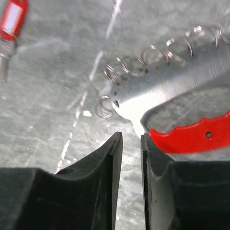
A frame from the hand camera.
[request] From the wrist camera, does the red grip at pixel (221, 129) show up left or right of the gripper? Return JSON.
[reply] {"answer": "right"}
[request] How long is a straight line from the fingertips to the red-headed key at pixel (12, 19) in inches? Return JSON.
[reply] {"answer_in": 6.9}
